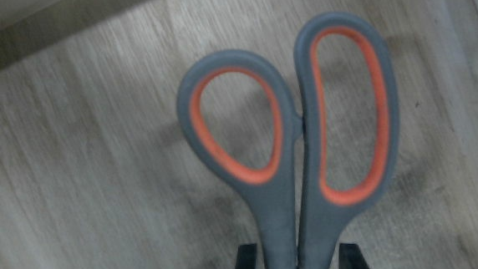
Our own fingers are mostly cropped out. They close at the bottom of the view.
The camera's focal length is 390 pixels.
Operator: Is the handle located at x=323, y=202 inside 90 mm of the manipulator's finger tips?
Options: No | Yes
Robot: Yes
